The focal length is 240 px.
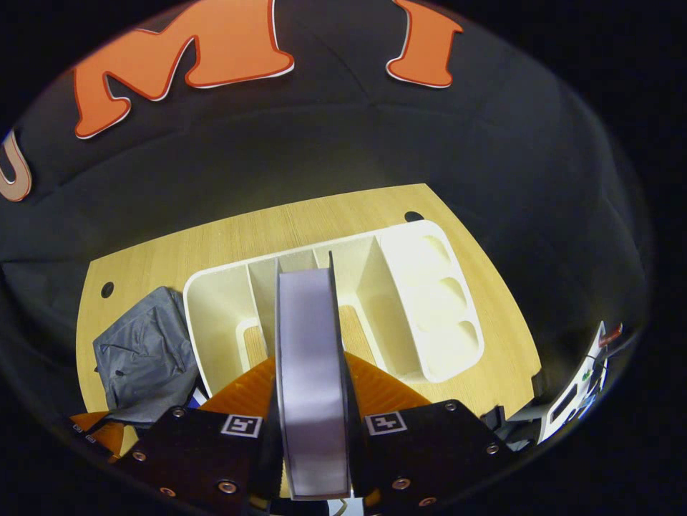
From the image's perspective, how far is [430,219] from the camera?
1.862 feet

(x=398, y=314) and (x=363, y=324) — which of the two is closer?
(x=398, y=314)

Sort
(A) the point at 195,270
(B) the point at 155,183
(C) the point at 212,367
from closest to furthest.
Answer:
(C) the point at 212,367 < (B) the point at 155,183 < (A) the point at 195,270

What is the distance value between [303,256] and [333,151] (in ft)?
1.049

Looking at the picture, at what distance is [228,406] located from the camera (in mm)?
72

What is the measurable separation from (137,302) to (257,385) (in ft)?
1.714

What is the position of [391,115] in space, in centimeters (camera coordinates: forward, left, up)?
(40.5, -12.0, 35.0)

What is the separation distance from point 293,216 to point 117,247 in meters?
0.538

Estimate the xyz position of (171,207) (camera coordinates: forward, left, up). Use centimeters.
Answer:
(40.9, 38.9, 13.9)

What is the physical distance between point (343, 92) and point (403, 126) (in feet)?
0.594

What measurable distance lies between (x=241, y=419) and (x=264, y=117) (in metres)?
0.446

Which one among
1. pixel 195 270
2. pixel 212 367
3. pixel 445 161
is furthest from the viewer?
pixel 445 161

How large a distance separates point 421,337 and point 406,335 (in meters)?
0.019

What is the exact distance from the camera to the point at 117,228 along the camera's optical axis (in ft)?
1.196

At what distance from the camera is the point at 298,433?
0.251 feet

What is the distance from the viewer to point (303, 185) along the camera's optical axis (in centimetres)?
52.5

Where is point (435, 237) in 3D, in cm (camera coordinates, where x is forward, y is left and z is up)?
(30.5, -13.0, 3.2)

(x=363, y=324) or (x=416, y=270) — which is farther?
(x=363, y=324)

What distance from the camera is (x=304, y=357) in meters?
0.108

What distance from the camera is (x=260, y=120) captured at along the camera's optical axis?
1.048ft

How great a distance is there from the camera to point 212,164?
0.361 metres

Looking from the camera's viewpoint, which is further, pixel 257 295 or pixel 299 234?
pixel 299 234

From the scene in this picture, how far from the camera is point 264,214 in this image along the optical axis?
21.26 inches
